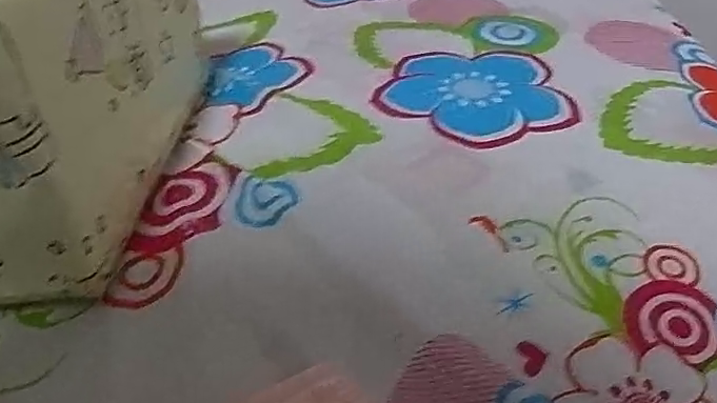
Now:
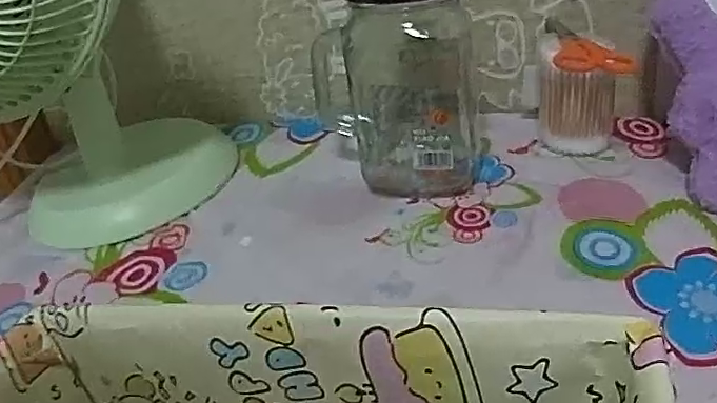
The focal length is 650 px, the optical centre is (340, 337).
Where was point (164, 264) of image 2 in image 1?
out of view
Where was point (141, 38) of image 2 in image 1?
out of view
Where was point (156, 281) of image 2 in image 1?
out of view
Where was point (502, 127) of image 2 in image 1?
out of view
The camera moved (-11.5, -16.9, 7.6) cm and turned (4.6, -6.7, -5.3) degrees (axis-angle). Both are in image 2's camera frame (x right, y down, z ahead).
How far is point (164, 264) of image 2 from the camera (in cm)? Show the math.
In image 1: out of view, so can't triangulate
Estimated depth ≈ 39.4 cm
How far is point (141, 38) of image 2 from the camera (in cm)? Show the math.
In image 1: out of view, so can't triangulate
Estimated depth ≈ 50.5 cm
